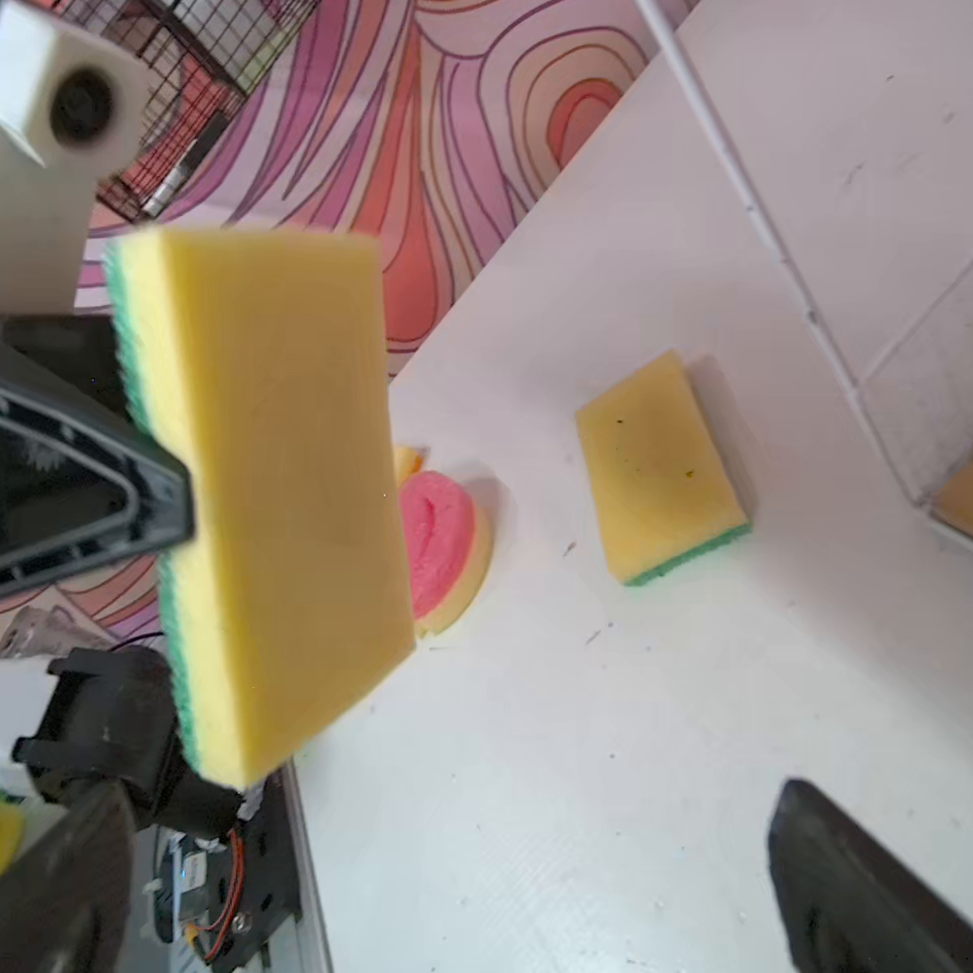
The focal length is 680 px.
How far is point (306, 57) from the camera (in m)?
0.609
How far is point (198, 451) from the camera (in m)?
0.143
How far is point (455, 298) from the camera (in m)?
0.738
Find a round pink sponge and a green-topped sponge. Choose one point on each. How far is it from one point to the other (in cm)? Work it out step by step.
Round pink sponge: at (449, 528), depth ≈ 43.2 cm
Green-topped sponge: at (664, 495), depth ≈ 34.7 cm
Offset in the image plane ≈ 11.3 cm
Depth offset = 43.2 - 34.7 = 8.5 cm
Distance = √(offset in the image plane² + depth offset²) = √(11.3² + 8.5²) = 14.1 cm
